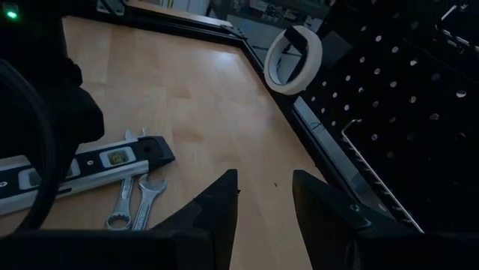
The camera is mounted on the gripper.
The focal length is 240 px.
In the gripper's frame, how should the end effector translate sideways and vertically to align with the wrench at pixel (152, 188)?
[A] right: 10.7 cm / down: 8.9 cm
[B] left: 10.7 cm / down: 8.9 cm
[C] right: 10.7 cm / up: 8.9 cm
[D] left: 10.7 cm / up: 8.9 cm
B
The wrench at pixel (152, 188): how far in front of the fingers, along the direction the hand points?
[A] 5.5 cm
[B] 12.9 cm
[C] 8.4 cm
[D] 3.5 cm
B
